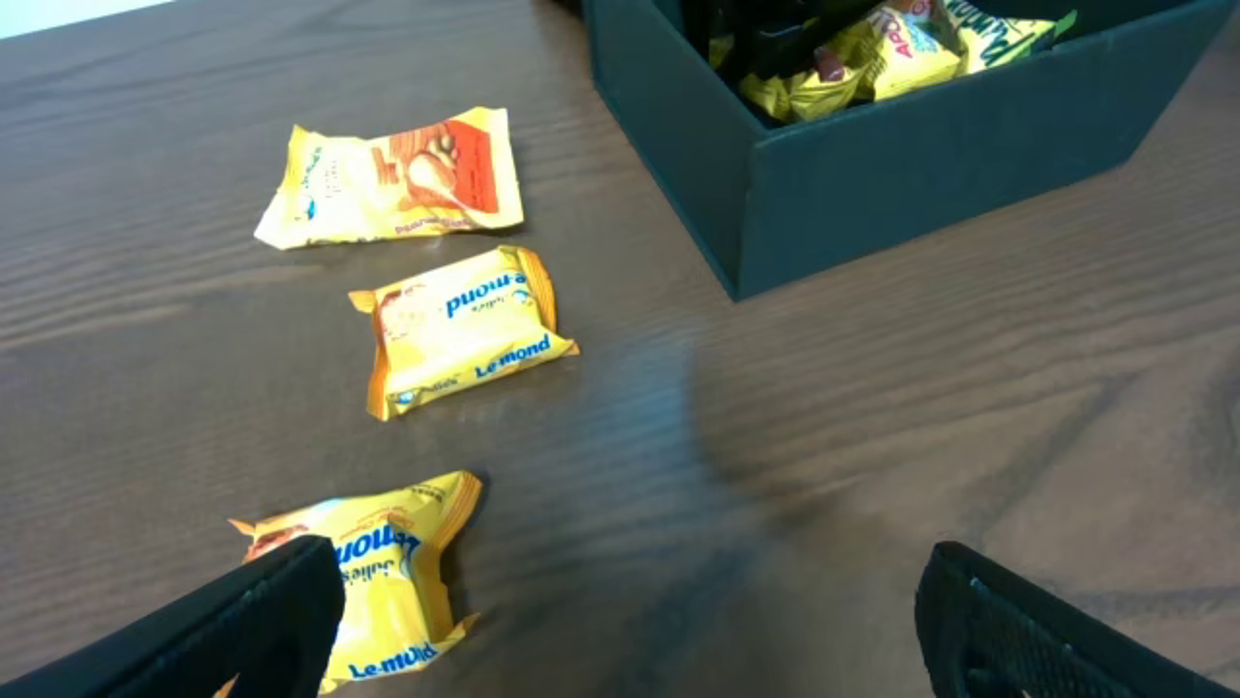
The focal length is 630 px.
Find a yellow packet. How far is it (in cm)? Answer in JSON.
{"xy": [462, 318], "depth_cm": 23.9}
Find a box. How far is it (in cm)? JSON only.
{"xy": [803, 194], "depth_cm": 22.4}
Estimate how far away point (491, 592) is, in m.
0.201
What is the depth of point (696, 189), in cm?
26.2
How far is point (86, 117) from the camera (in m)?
0.389
